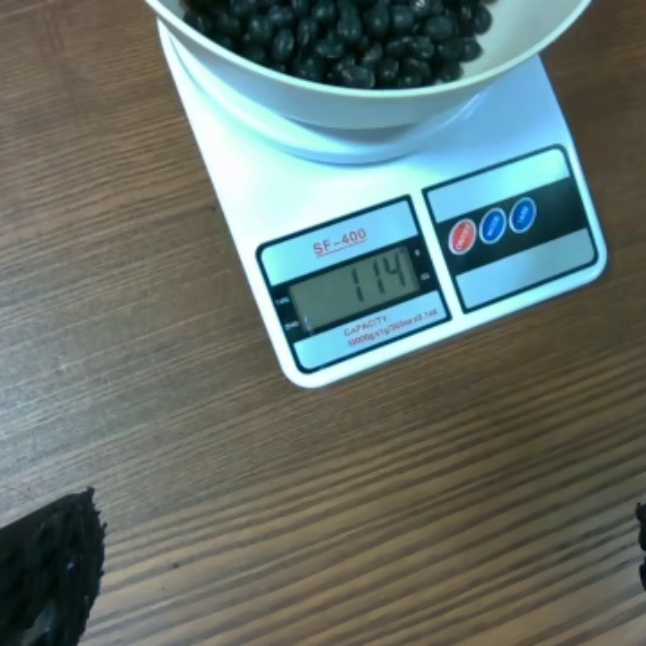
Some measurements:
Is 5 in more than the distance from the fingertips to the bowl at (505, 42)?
No.
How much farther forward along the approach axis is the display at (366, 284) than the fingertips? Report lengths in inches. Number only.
6.0
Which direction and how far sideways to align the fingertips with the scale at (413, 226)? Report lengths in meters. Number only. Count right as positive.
0.012
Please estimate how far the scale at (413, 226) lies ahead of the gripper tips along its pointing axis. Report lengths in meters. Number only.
0.165
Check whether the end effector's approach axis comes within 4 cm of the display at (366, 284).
Yes.
